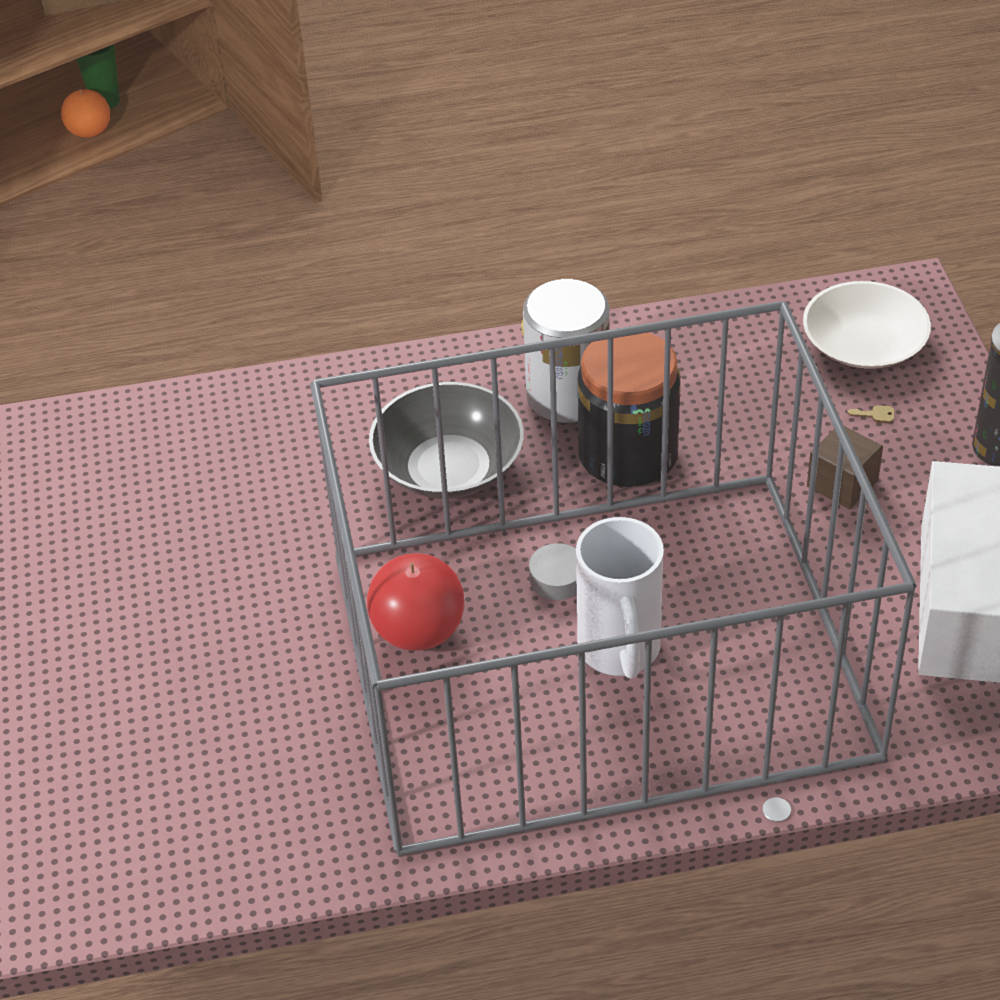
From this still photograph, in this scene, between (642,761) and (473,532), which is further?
(473,532)

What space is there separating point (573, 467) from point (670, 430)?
100 millimetres

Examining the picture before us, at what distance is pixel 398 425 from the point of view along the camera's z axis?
1.778 metres

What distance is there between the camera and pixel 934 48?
3.413m

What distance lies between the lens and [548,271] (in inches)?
120.55

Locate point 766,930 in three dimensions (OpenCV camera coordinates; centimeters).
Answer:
(29.8, 48.1, 227.9)

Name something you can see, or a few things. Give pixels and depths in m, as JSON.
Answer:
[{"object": "coin", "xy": [776, 809], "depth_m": 1.513}, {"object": "mug", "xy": [619, 598], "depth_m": 1.539}]

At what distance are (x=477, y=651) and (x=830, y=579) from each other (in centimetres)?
29.6

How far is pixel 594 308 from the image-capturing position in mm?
1739

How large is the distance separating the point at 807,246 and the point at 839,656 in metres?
1.733

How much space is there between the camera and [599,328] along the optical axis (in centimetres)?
173.1

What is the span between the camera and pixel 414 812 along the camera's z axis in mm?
1526

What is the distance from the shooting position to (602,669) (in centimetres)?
160.7

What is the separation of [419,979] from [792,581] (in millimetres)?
817

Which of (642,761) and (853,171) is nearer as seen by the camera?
(642,761)

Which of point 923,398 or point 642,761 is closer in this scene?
point 642,761

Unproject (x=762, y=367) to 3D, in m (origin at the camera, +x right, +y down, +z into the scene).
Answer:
(0.237, -0.120, 1.841)

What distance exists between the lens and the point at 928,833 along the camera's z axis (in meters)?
2.358
